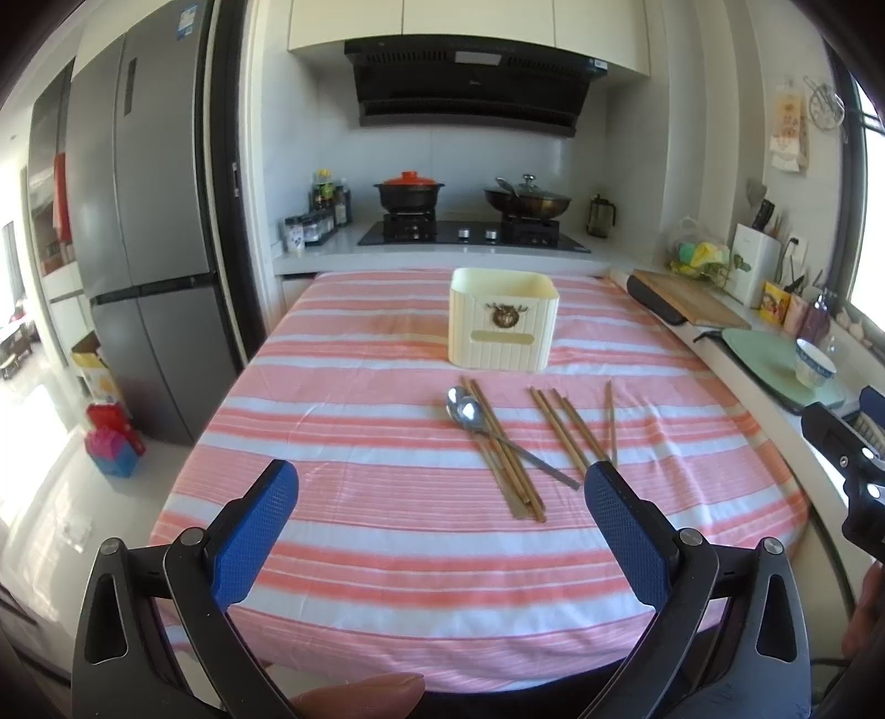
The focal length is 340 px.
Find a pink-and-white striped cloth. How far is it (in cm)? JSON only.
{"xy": [401, 562], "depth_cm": 26.8}
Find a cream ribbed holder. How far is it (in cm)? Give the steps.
Location: (502, 313)
Edges: (449, 317), (555, 322)
Span in the image = sqrt((555 - 449)^2 + (322 - 317)^2) = 106 px
Physical span ≈ 15.7 cm
Distance = focal length * physical span / span in the image = 340 * 15.7 / 106 = 50.4 cm
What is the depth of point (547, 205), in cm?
101.2
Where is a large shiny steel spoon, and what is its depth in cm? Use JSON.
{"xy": [462, 405], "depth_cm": 41.2}
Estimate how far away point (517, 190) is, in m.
1.01
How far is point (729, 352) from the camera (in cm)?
47.5
